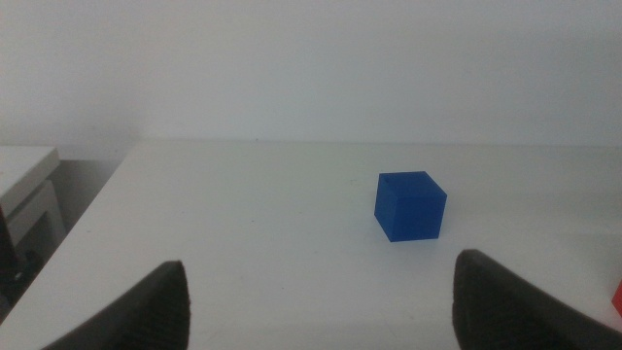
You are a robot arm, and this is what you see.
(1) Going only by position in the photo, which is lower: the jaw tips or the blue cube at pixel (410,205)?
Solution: the jaw tips
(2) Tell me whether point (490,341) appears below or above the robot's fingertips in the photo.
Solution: below
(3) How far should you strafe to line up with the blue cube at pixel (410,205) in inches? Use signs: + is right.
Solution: 3.6
